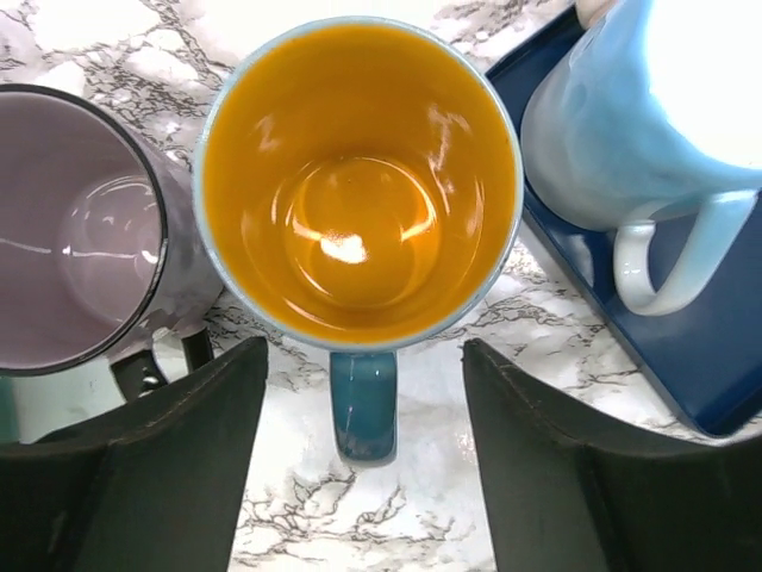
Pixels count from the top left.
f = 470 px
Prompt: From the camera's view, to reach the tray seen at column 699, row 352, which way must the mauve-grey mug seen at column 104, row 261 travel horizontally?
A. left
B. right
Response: B

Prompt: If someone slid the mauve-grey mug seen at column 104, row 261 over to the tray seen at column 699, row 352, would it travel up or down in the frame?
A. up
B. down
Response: B

